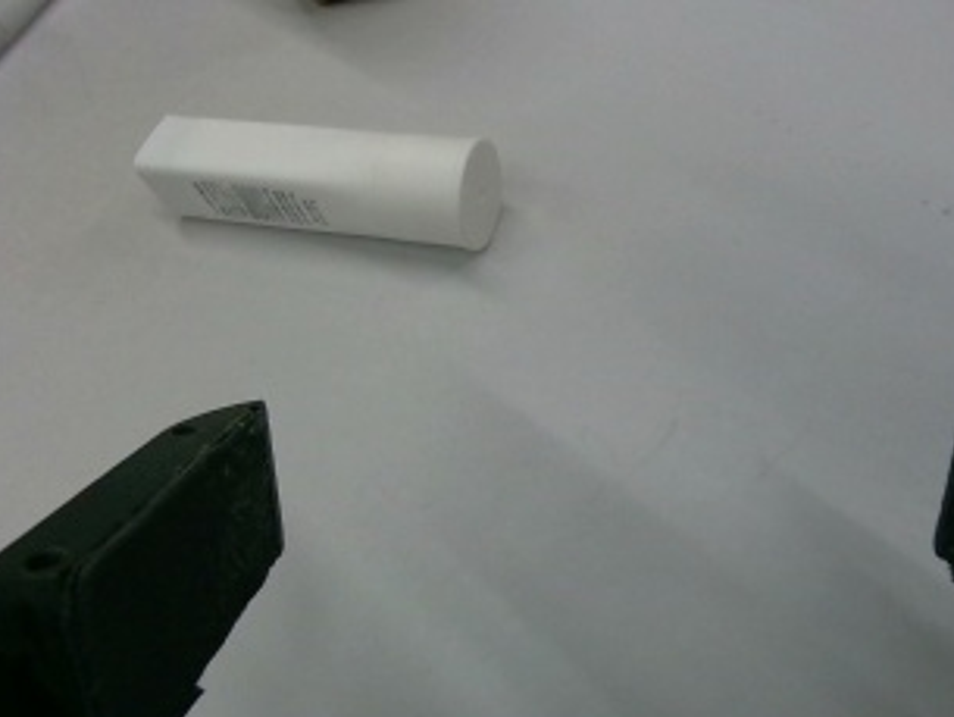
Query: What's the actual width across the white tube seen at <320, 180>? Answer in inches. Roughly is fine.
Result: ~1 inch
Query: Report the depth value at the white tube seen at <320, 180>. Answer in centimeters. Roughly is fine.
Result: ~15 centimeters
